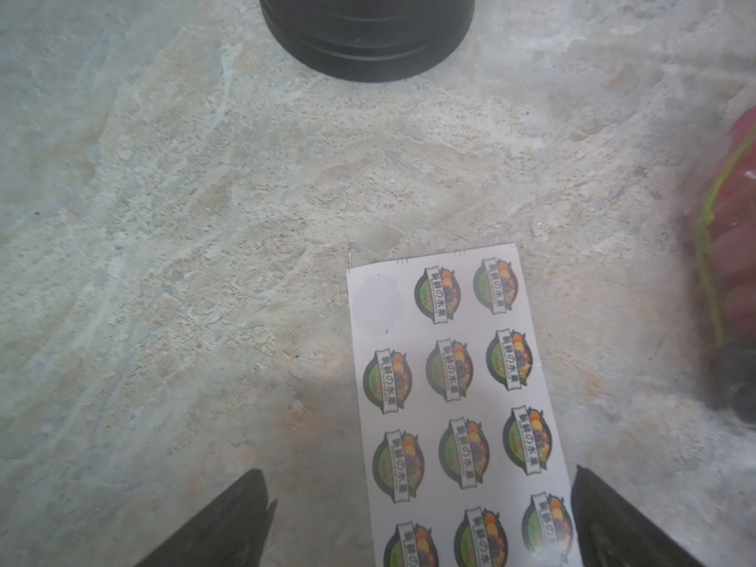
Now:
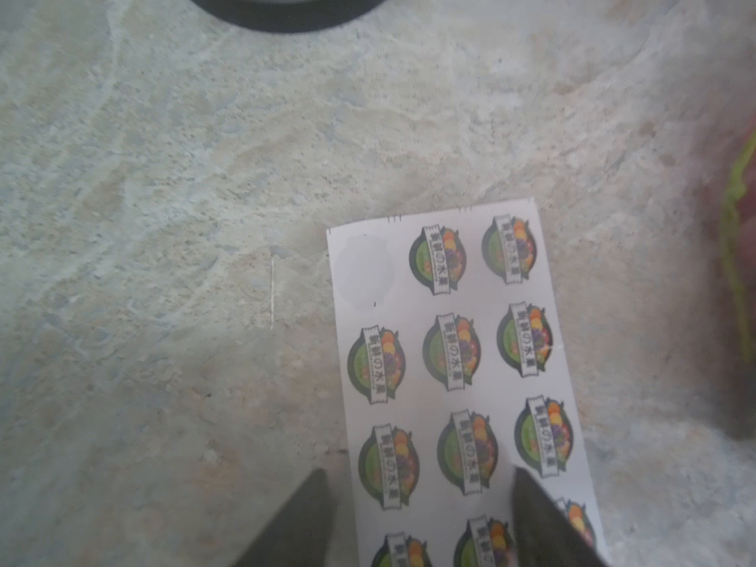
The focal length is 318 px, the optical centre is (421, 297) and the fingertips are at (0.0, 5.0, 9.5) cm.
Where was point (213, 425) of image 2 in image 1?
[299, 380]
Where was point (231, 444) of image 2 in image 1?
[314, 396]
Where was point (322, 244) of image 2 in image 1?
[389, 243]
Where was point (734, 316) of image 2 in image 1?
[709, 312]
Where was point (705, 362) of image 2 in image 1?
[688, 349]
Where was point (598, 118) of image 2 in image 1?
[603, 161]
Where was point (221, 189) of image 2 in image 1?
[309, 196]
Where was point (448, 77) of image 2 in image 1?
[488, 123]
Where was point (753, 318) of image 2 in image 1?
[722, 310]
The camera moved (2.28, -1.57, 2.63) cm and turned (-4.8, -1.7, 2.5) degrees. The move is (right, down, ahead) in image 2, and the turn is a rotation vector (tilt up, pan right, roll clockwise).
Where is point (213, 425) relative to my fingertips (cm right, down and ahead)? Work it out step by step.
In image 1: (299, 380)
Lens distortion: small
Corrected for the turn = (299, 380) rotated by (4.8, 1.7, -2.5) degrees = (315, 356)
Parallax in x = 315 - 213 = 102 px
Pixels from centre = 315 - 421 = -106 px
Depth = (focal length * move right - pixels from centre * move ahead) / parallax = (318 * 2.28 - (-106) * 2.63) / 102 = (725.04 - (-278.78)) / 102 = 1003.82 / 102 = 9.8 cm
Right of the camera ~ -6.4 cm
Down from the camera ~ 3.7 cm
From the fingertips = (right, down, depth) - fingertips = (-6.4, 3.7, 9.8) - (0.0, 5.0, 9.5) = (-6.4, -1.3, 0.3) cm
Between the fingers? no
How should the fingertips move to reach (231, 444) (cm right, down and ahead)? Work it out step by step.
In image 1: (314, 396)
Lens distortion: small
Corrected for the turn = (314, 396) rotated by (4.8, 1.7, -2.5) degrees = (330, 371)
Parallax in x = 330 - 231 = 99 px
Pixels from centre = 330 - 421 = -91 px
Depth = (focal length * move right - pixels from centre * move ahead) / parallax = (318 * 2.28 - (-91) * 2.63) / 99 = (725.04 - (-239.33)) / 99 = 964.37 / 99 = 9.7 cm
Right of the camera ~ -5.8 cm
Down from the camera ~ 4.2 cm
From the fingertips = (right, down, depth) - fingertips = (-5.8, 4.2, 9.7) - (0.0, 5.0, 9.5) = (-5.8, -0.8, 0.2) cm
Between the fingers? no
